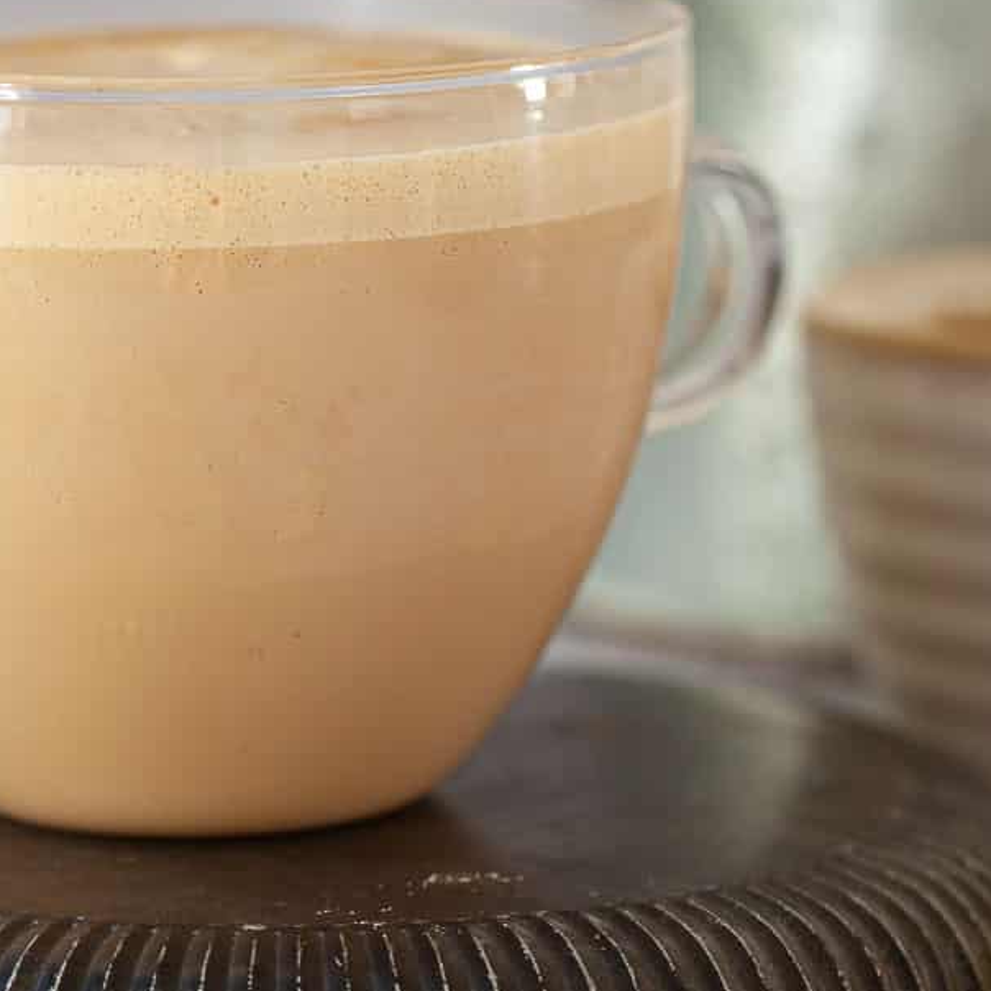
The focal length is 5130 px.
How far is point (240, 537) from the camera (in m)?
0.52
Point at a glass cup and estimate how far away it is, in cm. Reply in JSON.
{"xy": [199, 350], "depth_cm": 51.2}
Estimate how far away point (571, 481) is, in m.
0.54
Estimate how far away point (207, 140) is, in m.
0.51
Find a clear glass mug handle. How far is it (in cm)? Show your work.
Pixel: (724, 286)
Edges: (696, 419), (748, 163)
Apparent size = √((748 - 696)² + (419 - 163)²) = 261 px
True size ≈ 3.0 cm
Distance from the camera = focal length × true size / apparent size = 5130 × 3.0 / 261 = 59.0 cm
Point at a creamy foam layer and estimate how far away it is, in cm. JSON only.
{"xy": [186, 187], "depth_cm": 51.0}
